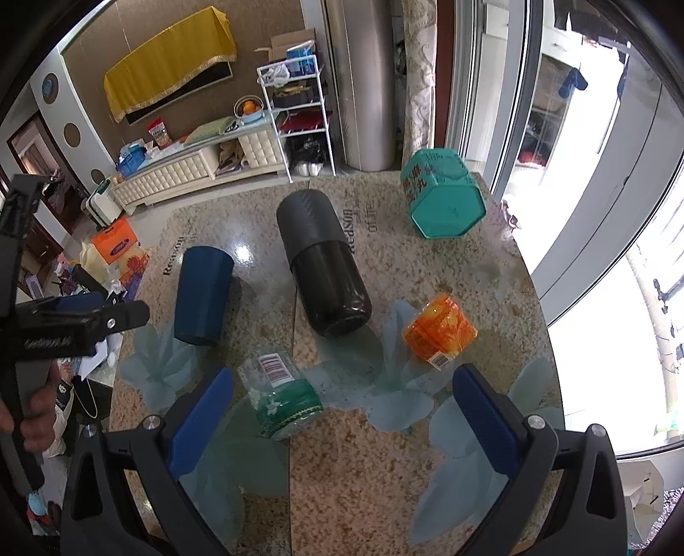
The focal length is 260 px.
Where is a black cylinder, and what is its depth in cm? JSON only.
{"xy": [323, 260], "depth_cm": 26.7}
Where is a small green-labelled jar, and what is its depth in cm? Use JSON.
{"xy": [284, 396], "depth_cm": 20.9}
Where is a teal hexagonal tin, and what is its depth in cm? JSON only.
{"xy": [442, 196], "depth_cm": 28.7}
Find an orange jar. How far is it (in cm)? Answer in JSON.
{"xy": [440, 331], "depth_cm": 22.4}
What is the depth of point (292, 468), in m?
0.227
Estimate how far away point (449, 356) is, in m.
0.222
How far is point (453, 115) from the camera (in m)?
1.143
